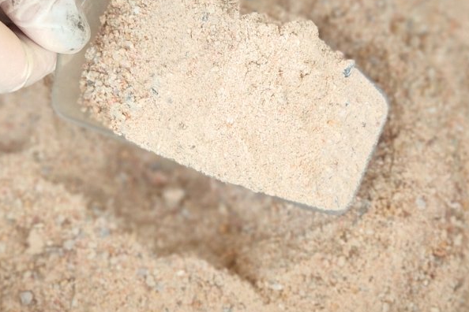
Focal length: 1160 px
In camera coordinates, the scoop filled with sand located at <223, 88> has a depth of 17.6 in.
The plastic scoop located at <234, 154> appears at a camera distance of 17.9 in.
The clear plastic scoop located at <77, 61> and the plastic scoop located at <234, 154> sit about 3.1 in from each other.
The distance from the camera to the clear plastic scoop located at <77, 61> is 18.8 in.
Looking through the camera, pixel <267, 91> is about 17.8 in away.
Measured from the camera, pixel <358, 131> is 18.5 in away.
